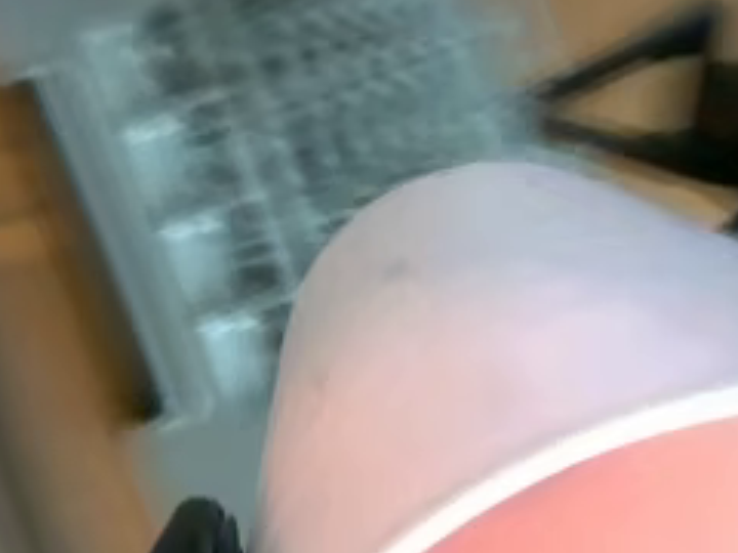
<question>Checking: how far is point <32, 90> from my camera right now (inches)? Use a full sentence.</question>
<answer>From the viewpoint of this photo, point <32, 90> is 14.7 in away.</answer>
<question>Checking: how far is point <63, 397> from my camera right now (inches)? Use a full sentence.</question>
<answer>From the viewpoint of this photo, point <63, 397> is 15.2 in away.</answer>
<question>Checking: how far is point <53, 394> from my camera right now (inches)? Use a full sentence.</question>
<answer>From the viewpoint of this photo, point <53, 394> is 15.1 in away.</answer>
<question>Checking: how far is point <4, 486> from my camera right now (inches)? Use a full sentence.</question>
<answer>From the viewpoint of this photo, point <4, 486> is 13.6 in away.</answer>
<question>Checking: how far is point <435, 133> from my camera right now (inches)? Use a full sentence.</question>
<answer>From the viewpoint of this photo, point <435, 133> is 29.4 in away.</answer>
